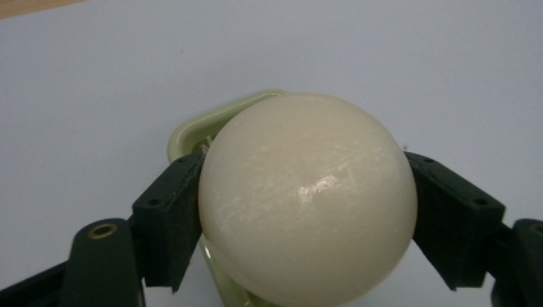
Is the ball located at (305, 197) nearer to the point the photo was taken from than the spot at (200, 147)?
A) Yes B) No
A
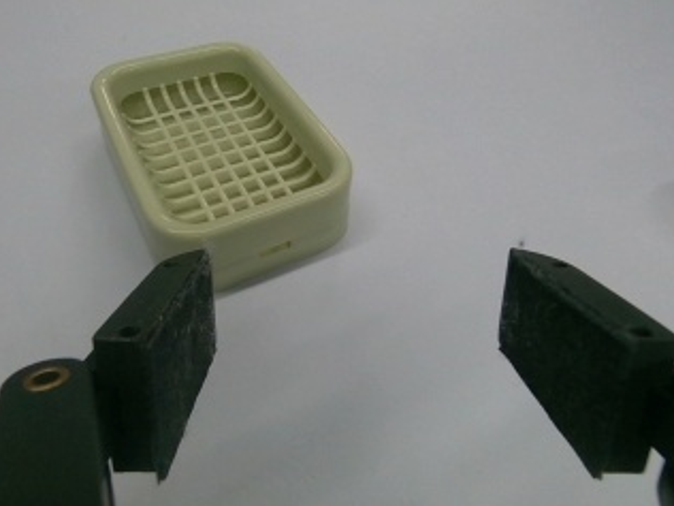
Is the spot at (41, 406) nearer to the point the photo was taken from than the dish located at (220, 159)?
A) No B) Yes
B
